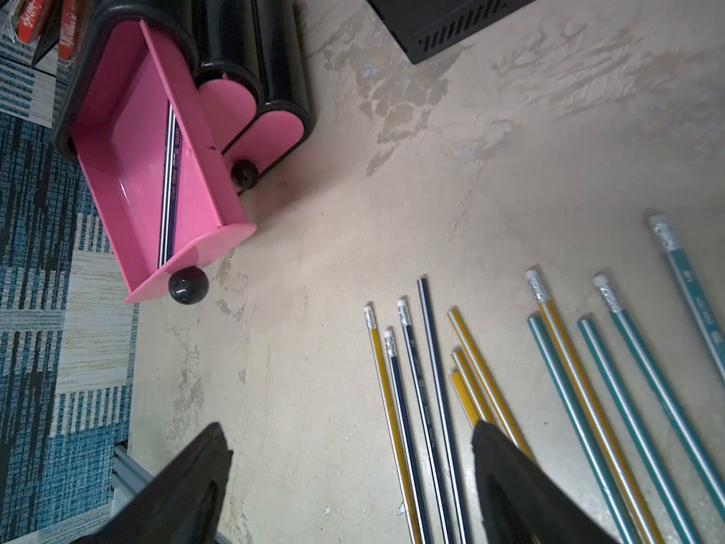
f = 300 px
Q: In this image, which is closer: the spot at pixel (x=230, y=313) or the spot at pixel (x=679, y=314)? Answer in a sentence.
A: The spot at pixel (x=679, y=314) is nearer.
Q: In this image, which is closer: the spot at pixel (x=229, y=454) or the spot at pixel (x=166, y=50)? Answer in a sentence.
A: The spot at pixel (x=229, y=454) is nearer.
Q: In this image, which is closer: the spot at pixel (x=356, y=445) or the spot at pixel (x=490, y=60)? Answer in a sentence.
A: The spot at pixel (x=490, y=60) is nearer.
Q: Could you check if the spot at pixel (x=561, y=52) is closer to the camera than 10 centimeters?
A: no
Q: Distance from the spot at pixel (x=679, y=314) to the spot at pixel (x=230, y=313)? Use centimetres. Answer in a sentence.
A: My estimate is 41.0 centimeters.
